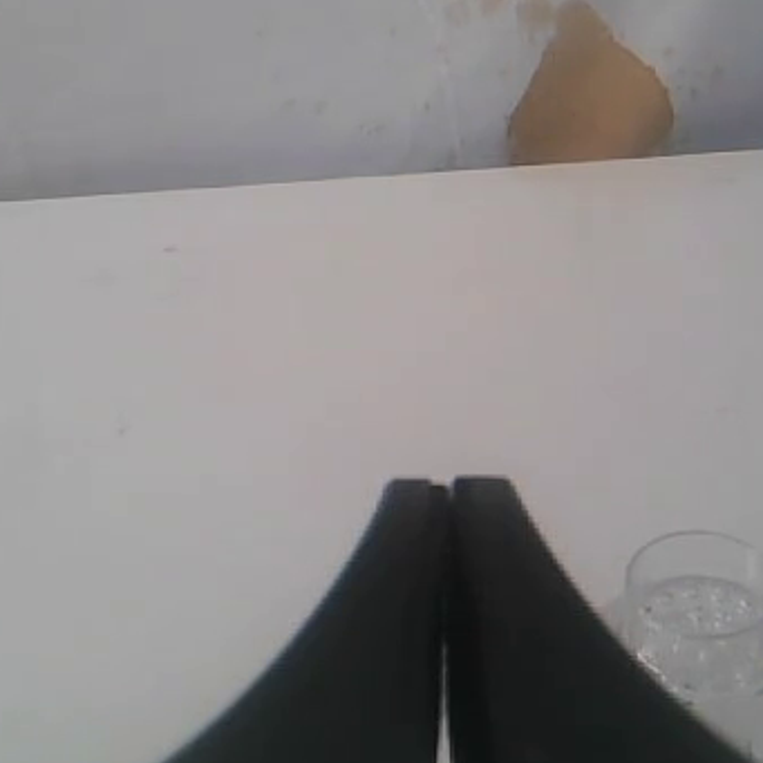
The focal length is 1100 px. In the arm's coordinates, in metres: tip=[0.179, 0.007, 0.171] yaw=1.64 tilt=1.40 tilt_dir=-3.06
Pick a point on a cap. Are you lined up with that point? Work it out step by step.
Cap: pixel (728, 643)
Going straight down, the gripper lands: below the picture
Gap right in the picture ≈ 0.063 m
Gap up in the picture ≈ 0.112 m
Picture right, in the arm's axes = (cos(yaw), sin(yaw)) = (cos(1.64), sin(1.64)) = (-0.069, 0.998)
Picture up, in the arm's axes = (-sin(yaw), cos(yaw)) = (-0.998, -0.069)
Move = gap right × picture right + gap up × picture up = 0.063 × (-0.069, 0.998) + 0.112 × (-0.998, -0.069) = (-0.116, 0.055) m
Target = tip + move = (0.179, 0.007) + (-0.116, 0.055) = (0.063, 0.062) m
Length of the move = √((-0.116)² + 0.055²) = 0.128 m
Lined up (within 0.02 m)? 0.128 ≥ 0.02, so no
